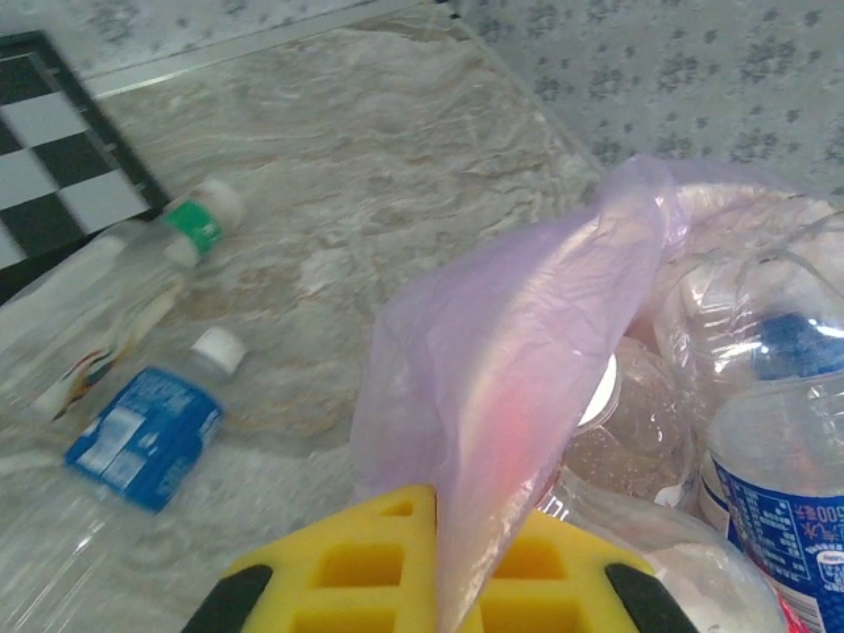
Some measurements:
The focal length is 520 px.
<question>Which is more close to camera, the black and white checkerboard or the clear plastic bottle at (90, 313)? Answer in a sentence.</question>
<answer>In the depth comparison of the black and white checkerboard and the clear plastic bottle at (90, 313), the closer one is the clear plastic bottle.</answer>
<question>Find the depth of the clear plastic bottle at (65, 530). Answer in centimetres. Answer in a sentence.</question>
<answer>As far as I can tell, the clear plastic bottle at (65, 530) is 30.7 cm from the camera.</answer>
